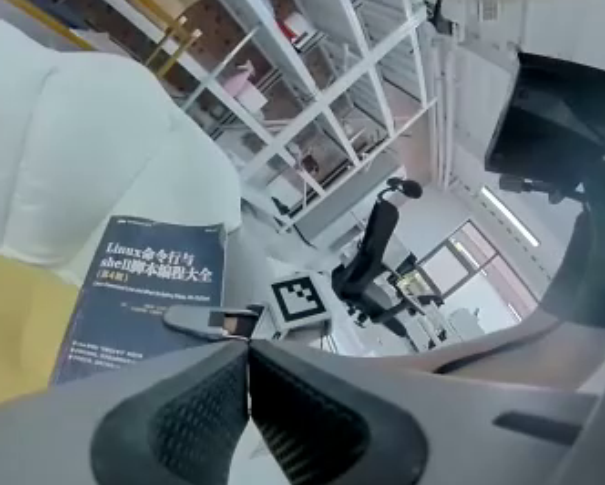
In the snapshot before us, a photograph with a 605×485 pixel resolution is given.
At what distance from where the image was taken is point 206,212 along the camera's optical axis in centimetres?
48.0

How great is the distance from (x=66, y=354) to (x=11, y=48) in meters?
0.394

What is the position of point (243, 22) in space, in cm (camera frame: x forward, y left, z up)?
(147.0, 33.8, 147.2)

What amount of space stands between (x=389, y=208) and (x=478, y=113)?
9.393 feet

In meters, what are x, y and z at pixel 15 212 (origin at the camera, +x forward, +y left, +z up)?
(0.265, 0.411, 0.031)

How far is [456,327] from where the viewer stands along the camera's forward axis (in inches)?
121.89

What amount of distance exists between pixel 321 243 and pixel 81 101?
11.384ft

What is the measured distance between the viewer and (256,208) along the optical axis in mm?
2641

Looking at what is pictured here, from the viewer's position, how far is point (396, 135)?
244.1 centimetres

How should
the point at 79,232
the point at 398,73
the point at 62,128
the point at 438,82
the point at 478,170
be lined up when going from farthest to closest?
the point at 478,170, the point at 438,82, the point at 398,73, the point at 79,232, the point at 62,128

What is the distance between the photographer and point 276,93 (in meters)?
2.155

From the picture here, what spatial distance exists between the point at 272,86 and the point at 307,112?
2.090 ft

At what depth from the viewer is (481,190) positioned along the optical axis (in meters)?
4.036

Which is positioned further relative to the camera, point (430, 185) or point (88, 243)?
point (430, 185)

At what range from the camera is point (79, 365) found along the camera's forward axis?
22.6cm

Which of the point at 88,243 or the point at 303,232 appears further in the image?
the point at 303,232

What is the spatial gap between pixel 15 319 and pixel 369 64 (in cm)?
204.0

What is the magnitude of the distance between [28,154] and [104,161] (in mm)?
116

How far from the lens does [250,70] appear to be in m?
1.294

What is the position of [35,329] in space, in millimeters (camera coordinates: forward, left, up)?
(286, 383, -146)

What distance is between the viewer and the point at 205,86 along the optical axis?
3.711ft

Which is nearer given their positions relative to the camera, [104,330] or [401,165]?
[104,330]

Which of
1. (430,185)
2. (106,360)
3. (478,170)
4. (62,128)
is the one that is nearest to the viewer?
(106,360)
